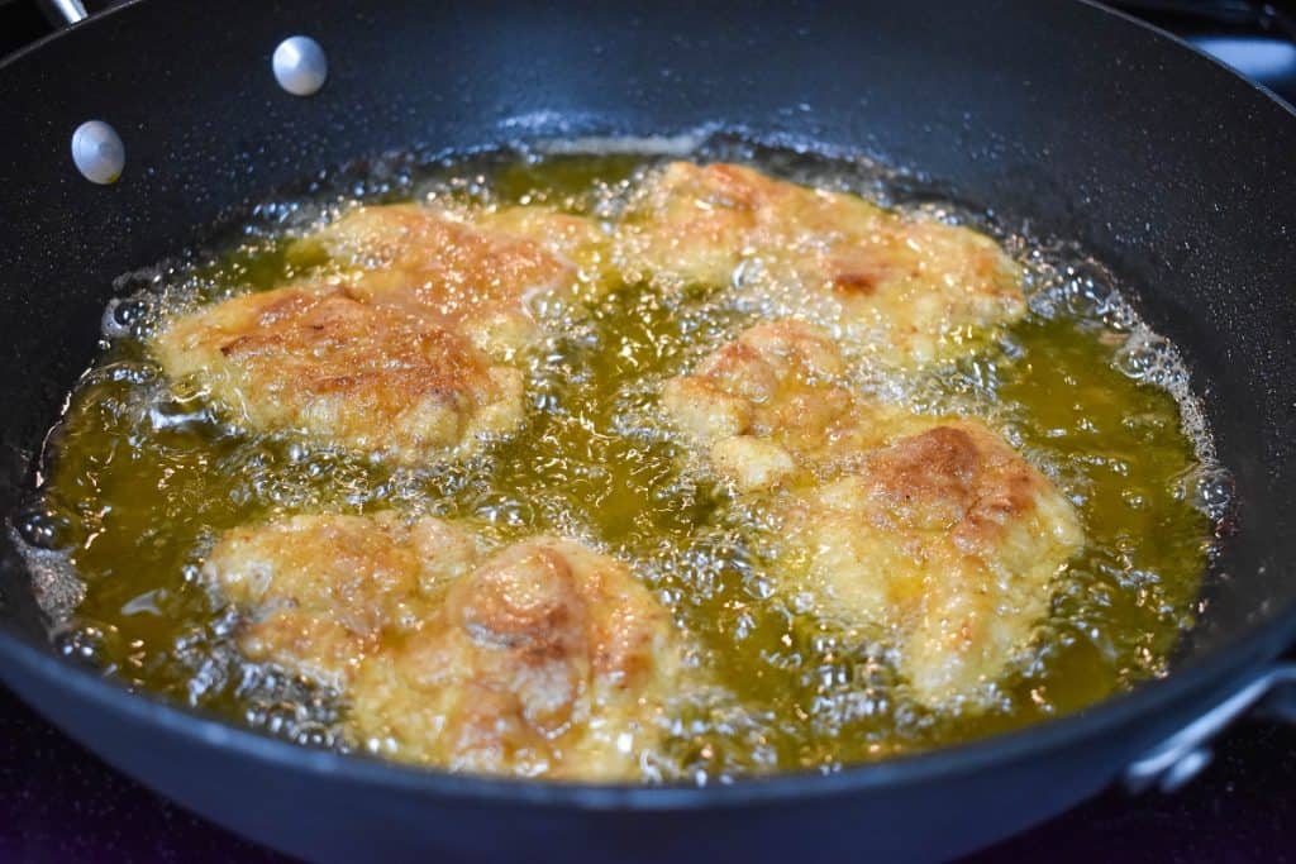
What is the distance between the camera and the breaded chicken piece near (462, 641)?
Looks like 39.3 cm.
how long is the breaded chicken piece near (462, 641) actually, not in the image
I'd put the breaded chicken piece near (462, 641) at 10.0 cm.
